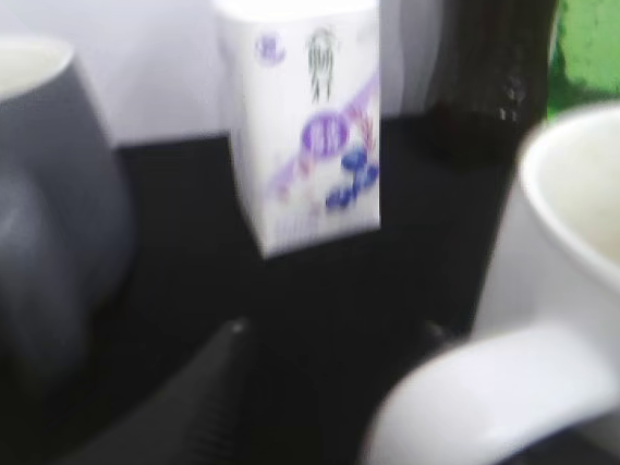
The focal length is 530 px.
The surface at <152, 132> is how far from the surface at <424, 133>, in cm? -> 15.8 cm
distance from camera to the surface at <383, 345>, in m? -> 0.170 m
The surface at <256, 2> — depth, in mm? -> 179 mm
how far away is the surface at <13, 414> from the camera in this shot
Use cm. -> 15.3 cm
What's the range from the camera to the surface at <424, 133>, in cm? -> 30.5 cm
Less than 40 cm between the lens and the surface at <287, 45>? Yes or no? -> yes
